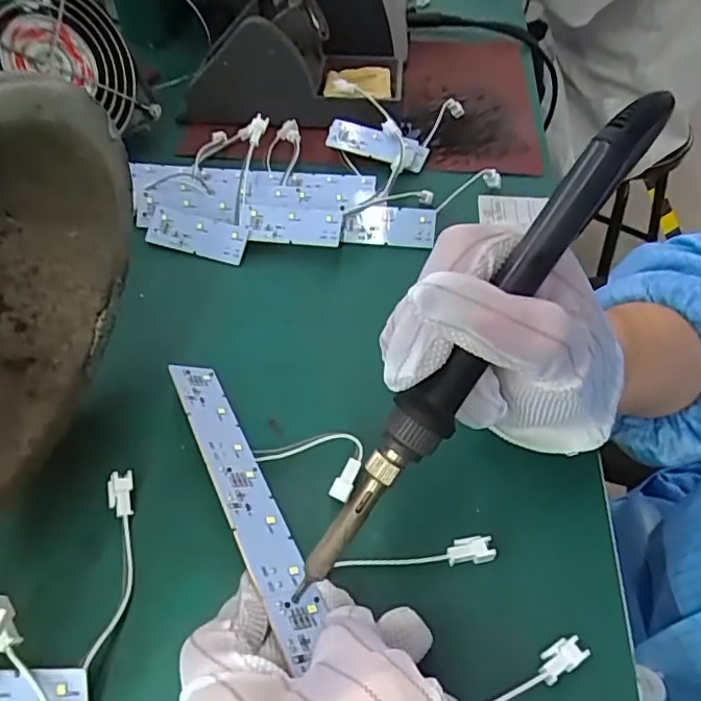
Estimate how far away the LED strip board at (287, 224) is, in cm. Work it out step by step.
Edges: (244, 221), (341, 229)
Physical size ≈ 6.1 cm
Apparent size = √((341 − 244)² + (229 − 221)²) = 97 px
Focal length ≈ 580 px
Distance from the camera = focal length × physical size ÷ apparent size = 580 × 6.1 ÷ 97 = 36.5 cm
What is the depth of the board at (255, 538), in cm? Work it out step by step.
Edges: (180, 364), (307, 665)
Physical size ≈ 14.0 cm
Apparent size = √((307 − 180)² + (665 − 364)²) = 327 px
Distance from the camera = focal length × physical size ÷ apparent size = 580 × 14.0 ÷ 327 = 24.8 cm
